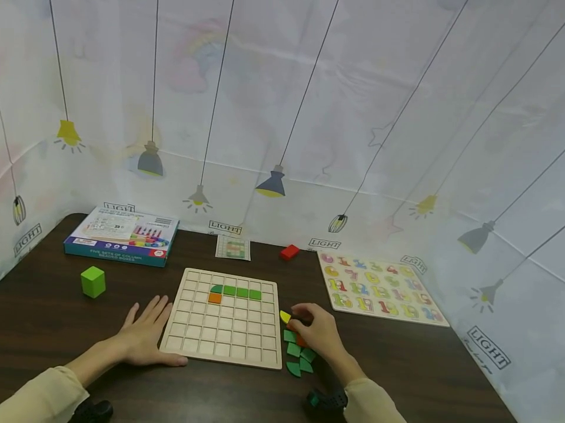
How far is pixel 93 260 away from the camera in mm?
626

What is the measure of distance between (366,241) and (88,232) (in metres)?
0.728

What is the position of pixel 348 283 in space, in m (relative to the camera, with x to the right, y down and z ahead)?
(0.170, 0.209, 0.775)

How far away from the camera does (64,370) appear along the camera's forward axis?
13.59 inches

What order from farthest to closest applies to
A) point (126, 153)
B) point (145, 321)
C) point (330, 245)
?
point (330, 245) → point (126, 153) → point (145, 321)

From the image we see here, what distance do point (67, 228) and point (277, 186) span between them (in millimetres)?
553

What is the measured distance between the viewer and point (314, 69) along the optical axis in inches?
21.99

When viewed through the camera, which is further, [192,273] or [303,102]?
[192,273]

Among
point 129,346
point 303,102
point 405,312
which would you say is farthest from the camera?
point 405,312

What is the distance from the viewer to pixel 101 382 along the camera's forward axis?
425mm

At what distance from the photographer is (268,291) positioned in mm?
677

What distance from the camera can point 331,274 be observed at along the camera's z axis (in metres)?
0.794

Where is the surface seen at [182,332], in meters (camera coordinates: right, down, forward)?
(-0.190, 0.256, 0.531)

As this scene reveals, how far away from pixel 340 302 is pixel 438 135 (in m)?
0.463

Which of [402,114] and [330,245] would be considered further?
[330,245]

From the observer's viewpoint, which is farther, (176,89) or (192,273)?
(192,273)

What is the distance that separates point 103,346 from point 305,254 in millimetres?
557

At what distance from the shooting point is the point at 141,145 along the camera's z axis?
2.129 feet

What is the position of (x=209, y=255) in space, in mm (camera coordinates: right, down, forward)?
(-189, 127, 740)

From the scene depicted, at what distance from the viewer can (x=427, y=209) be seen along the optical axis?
30.95 inches

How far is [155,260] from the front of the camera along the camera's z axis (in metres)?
0.645

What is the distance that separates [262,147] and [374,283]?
0.497 meters

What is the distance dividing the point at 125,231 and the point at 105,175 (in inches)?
6.63
